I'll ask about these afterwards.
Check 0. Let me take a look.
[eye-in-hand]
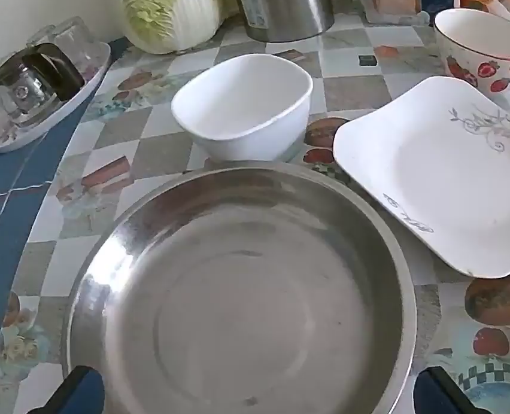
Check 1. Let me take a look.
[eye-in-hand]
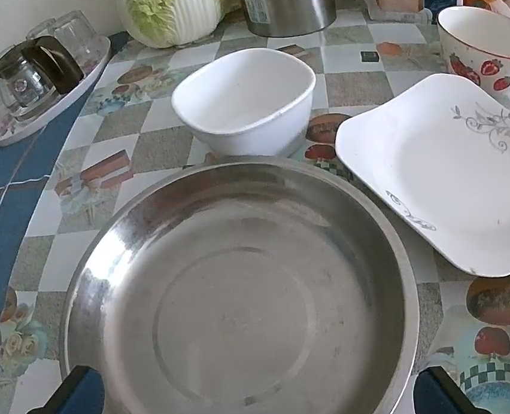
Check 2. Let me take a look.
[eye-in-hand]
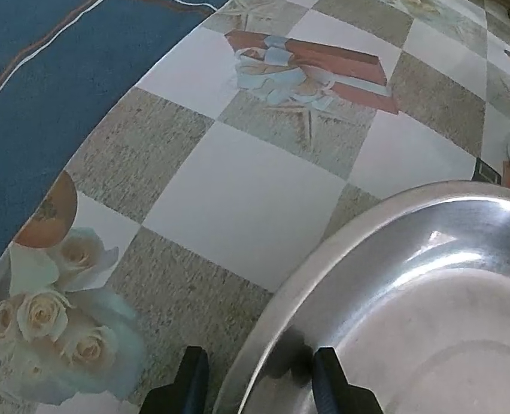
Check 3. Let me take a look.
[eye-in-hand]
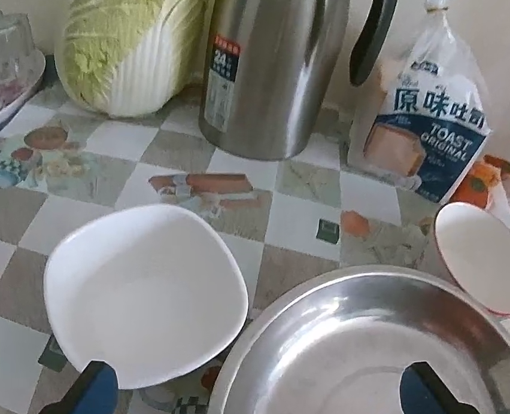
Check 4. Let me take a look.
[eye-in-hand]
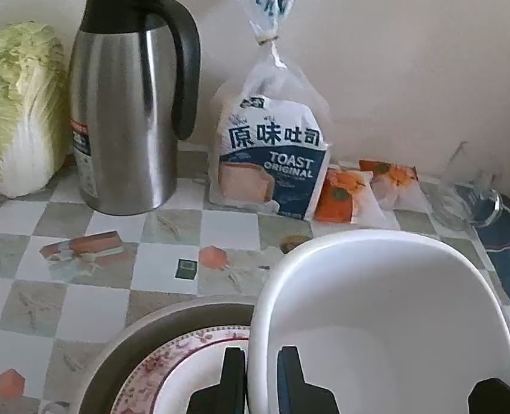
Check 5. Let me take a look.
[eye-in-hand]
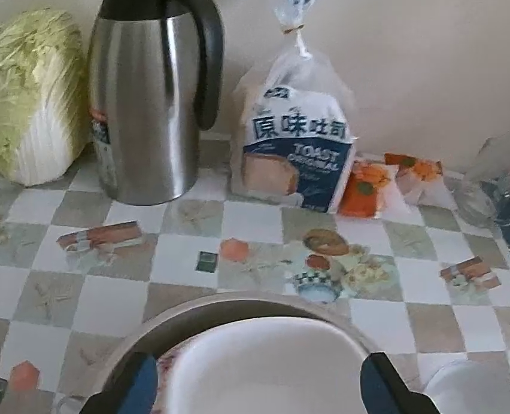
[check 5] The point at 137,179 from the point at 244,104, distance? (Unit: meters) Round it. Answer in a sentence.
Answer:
The real-world distance between the point at 137,179 and the point at 244,104 is approximately 0.14 m.
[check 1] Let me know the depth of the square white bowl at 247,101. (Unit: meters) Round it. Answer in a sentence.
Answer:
The depth of the square white bowl at 247,101 is 0.35 m.
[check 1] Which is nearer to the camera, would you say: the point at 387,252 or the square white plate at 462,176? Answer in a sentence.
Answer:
Comparing the point at 387,252 and the square white plate at 462,176, the smaller distance from the camera belongs to the point at 387,252.
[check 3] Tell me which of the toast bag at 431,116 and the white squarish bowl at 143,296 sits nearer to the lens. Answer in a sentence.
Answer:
Between the toast bag at 431,116 and the white squarish bowl at 143,296, the one that comes first in depth is the white squarish bowl.
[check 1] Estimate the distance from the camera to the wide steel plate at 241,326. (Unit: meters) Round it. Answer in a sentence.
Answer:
The distance from the camera to the wide steel plate at 241,326 is 0.23 m.
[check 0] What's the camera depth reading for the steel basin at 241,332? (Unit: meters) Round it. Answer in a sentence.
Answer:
Measured from the camera, the steel basin at 241,332 is 0.23 m away.
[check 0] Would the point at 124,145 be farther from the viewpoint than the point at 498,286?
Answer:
yes
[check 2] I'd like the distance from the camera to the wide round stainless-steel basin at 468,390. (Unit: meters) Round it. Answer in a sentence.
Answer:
The wide round stainless-steel basin at 468,390 has a depth from the camera of 0.12 m.
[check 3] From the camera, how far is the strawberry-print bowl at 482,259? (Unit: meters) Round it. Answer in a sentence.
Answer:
Relative to the camera, the strawberry-print bowl at 482,259 sits at a depth of 0.29 m.
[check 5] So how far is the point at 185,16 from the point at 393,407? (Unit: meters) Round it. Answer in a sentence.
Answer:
distance from the point at 185,16 to the point at 393,407 is roughly 0.35 m
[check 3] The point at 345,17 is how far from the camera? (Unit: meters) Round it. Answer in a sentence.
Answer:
By my estimate, the point at 345,17 is 0.30 m from the camera.
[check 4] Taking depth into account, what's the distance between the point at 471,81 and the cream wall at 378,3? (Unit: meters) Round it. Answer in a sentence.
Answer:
Taking depth into account, the point at 471,81 and the cream wall at 378,3 are 0.20 m apart.
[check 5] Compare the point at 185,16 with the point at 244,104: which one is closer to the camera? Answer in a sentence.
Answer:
Of the point at 185,16 and the point at 244,104, the lower depth value goes to the point at 185,16.
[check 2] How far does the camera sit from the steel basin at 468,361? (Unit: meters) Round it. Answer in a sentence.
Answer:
The steel basin at 468,361 is at a depth of 0.12 m.
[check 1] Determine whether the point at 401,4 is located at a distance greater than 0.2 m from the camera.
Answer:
yes
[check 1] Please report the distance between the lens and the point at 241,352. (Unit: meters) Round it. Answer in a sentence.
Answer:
The camera sees the point at 241,352 at a depth of 0.22 m.
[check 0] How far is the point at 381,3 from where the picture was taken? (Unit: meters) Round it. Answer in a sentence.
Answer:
Along the camera's viewing axis, the point at 381,3 is 0.41 m out.
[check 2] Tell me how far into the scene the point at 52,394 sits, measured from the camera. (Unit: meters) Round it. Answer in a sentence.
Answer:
The z-distance from the camera to the point at 52,394 is 0.11 m.
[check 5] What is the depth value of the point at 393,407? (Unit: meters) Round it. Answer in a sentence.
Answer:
The z-distance from the camera to the point at 393,407 is 0.08 m.
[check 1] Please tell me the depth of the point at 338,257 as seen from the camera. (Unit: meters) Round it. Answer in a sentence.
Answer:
The point at 338,257 appears at a camera distance of 0.25 m.
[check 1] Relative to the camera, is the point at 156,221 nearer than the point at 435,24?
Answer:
yes
